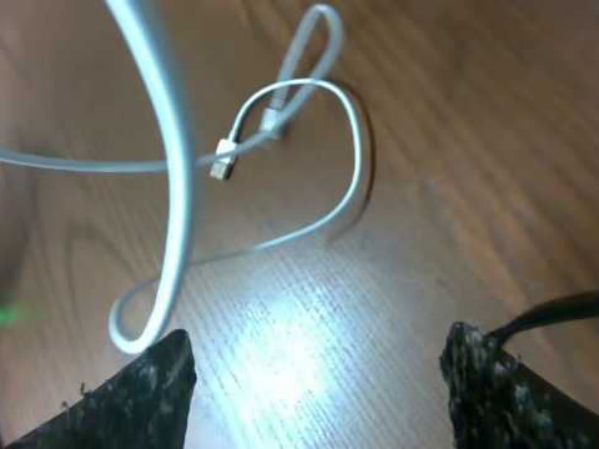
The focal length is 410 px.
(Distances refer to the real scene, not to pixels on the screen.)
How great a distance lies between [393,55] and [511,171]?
0.10m

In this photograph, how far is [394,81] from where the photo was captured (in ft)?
0.77

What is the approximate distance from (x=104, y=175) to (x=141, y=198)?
0.05m

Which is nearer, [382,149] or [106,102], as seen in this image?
[382,149]

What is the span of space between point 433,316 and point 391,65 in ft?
0.47

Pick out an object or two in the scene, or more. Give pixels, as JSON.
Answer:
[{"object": "thin black cable", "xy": [584, 306]}]

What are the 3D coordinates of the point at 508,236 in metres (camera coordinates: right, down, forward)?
(0.105, 0.006, 0.200)

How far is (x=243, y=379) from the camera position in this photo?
0.837 feet

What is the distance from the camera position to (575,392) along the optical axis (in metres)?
0.18

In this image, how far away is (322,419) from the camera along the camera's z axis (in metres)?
0.23

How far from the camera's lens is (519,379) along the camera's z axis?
0.226ft

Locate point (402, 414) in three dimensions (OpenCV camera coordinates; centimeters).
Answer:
(5.5, 10.1, 21.2)

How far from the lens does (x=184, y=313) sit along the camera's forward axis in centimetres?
28.0

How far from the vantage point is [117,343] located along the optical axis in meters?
0.30

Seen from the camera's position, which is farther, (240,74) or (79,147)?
(79,147)

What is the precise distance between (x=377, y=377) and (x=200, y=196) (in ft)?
0.54

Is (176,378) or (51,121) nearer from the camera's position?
(176,378)

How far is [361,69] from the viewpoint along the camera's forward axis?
0.24 metres
